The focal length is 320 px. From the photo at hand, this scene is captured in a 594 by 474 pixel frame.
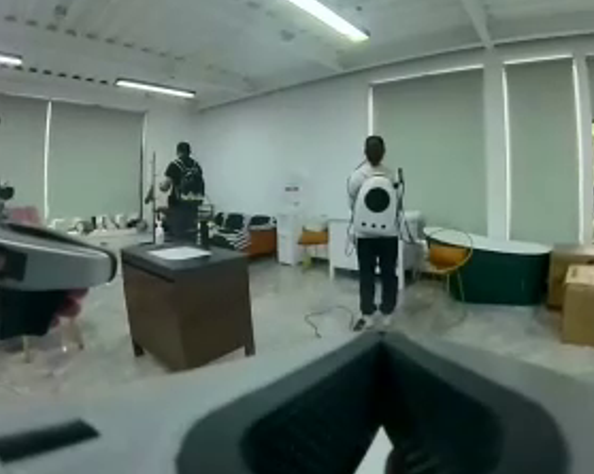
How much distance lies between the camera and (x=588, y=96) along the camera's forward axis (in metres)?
2.094

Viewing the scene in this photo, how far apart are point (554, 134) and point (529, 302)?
5.757 feet

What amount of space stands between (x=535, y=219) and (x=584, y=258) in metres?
0.925

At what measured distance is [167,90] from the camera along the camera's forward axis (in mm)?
4267

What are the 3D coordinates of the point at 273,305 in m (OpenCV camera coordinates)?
(-0.234, 0.655, 3.229)

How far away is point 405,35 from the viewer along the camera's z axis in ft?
9.596

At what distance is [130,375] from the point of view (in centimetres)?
199.0

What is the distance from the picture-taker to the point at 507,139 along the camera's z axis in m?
2.761

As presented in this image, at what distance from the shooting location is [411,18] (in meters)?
2.544

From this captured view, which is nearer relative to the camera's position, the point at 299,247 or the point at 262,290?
the point at 262,290

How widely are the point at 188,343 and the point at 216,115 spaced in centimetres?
514.3

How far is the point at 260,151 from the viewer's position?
17.038 ft

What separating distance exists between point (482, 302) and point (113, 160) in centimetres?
592.4

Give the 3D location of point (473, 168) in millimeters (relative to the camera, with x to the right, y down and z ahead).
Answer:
(1900, -716, 3079)

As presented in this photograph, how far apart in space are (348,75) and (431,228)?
2.322 meters

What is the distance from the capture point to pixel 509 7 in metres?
2.035

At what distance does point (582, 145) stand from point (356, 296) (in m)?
2.802

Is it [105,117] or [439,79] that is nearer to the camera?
[439,79]

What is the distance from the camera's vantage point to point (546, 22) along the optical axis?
2019 millimetres

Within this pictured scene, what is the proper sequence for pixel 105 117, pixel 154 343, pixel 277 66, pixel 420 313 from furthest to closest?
pixel 105 117 → pixel 277 66 → pixel 420 313 → pixel 154 343

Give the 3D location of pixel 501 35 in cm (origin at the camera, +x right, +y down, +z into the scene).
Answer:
(194.7, -202.1, 234.9)

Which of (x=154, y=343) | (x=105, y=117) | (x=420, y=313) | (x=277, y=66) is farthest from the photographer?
(x=105, y=117)

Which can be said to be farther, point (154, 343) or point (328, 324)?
point (328, 324)
